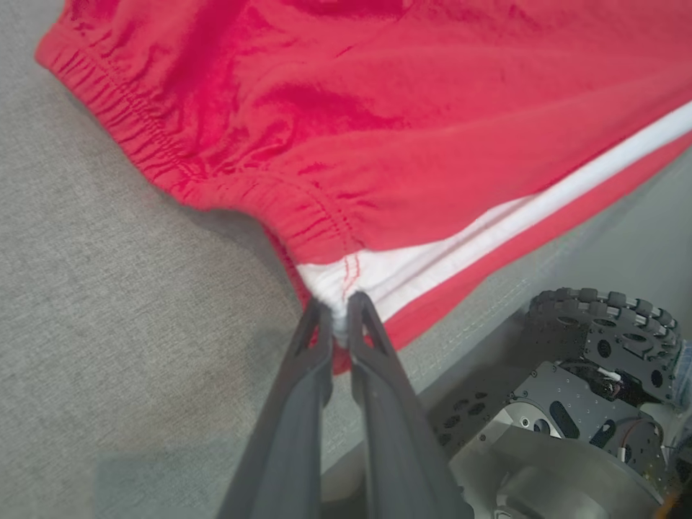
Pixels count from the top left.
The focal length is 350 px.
1. depth of the surface at (x=97, y=294)
147 mm.
2. The surface at (x=528, y=266) is how far from the camera?
229 mm.
3. What's the range from the camera to the surface at (x=83, y=403)?
139 mm.
